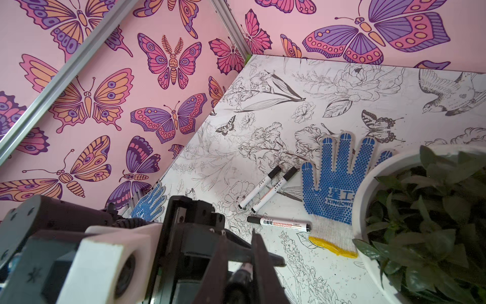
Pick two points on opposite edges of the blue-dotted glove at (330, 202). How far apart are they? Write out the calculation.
Actual span ≈ 21.9 cm
Opposite edges: (323, 246), (343, 132)
Span in the image = √((343 − 323)² + (246 − 132)²) = 116 px
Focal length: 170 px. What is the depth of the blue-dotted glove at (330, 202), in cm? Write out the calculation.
Distance from the camera = focal length × actual span ÷ span in the image = 170 × 21.9 ÷ 116 = 32.1 cm
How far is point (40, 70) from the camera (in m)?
0.446
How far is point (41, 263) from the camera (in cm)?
7.3
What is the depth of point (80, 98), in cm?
51.1
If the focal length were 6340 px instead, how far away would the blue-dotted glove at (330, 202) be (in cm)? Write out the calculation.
Distance from the camera = focal length × actual span ÷ span in the image = 6340 × 21.9 ÷ 116 = 1196.9 cm
